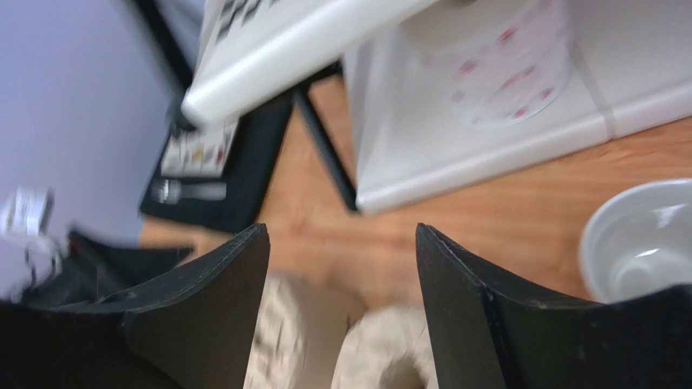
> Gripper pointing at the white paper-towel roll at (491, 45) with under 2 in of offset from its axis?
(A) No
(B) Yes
A
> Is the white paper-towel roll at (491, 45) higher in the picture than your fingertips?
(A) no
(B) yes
B
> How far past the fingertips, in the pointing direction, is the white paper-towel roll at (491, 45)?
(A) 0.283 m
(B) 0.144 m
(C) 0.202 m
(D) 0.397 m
B
